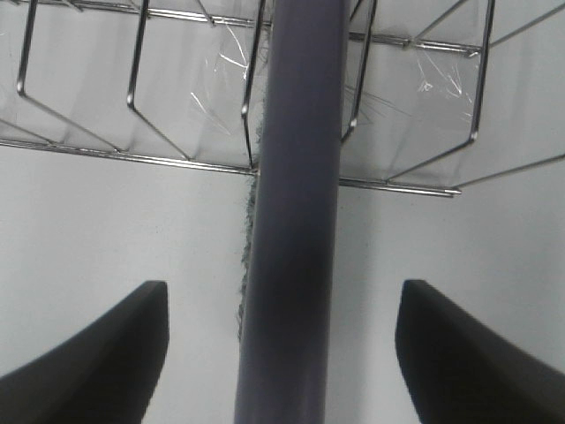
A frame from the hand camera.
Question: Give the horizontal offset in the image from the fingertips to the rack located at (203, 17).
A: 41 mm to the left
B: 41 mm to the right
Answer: A

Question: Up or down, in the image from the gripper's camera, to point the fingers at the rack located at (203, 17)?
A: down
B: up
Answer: B

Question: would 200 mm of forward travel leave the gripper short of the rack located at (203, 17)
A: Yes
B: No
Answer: B

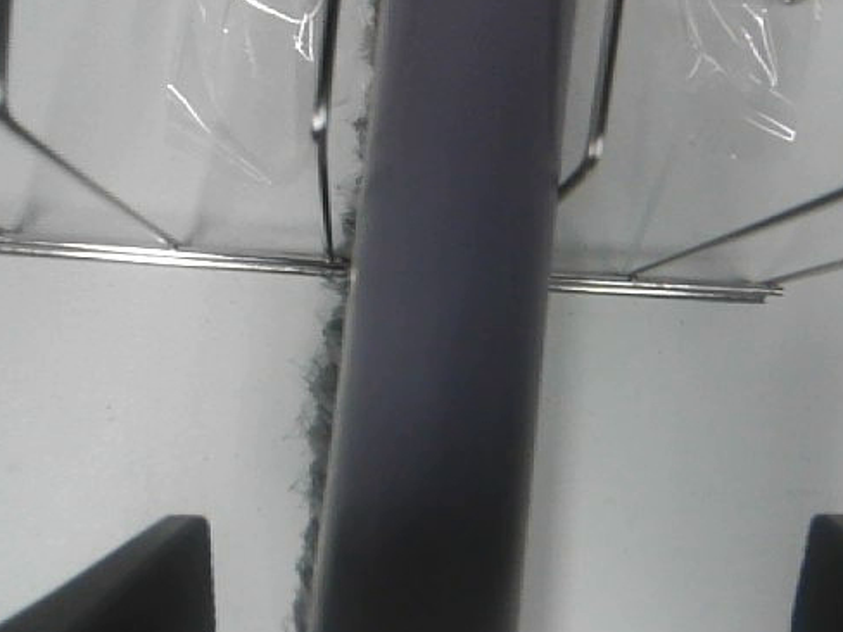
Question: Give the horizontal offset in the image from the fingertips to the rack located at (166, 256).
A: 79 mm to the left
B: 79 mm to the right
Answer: A

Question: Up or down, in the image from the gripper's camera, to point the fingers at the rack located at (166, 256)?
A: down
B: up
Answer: B

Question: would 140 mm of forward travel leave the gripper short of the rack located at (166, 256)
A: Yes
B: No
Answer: B

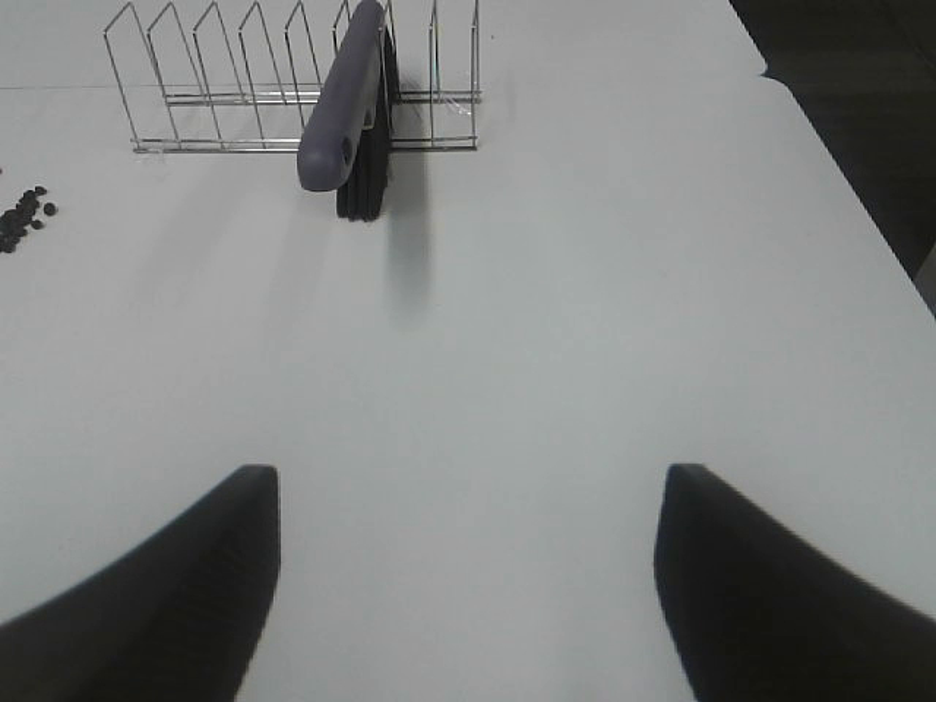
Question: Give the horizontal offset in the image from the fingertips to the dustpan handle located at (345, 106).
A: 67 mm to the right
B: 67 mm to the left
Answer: B

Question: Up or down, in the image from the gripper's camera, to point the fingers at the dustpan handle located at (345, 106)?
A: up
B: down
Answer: A

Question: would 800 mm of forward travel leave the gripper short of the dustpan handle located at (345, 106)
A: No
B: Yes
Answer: A

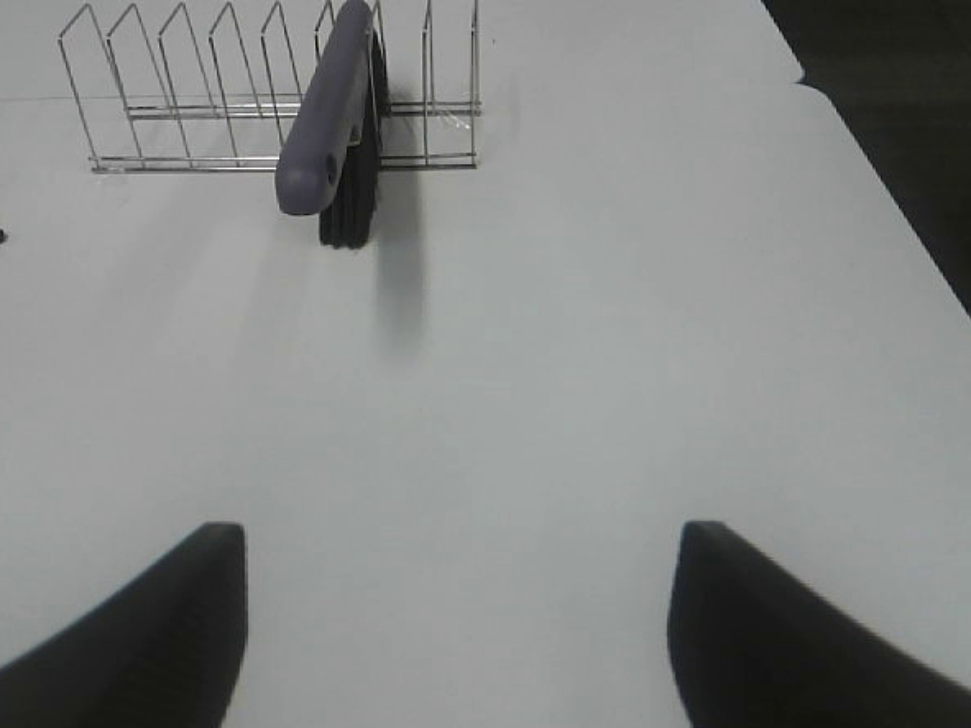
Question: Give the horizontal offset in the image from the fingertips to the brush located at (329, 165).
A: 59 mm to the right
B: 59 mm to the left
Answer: B

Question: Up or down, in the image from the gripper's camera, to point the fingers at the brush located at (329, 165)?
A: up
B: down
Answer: A

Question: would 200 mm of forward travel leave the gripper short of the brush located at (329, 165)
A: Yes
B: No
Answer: A

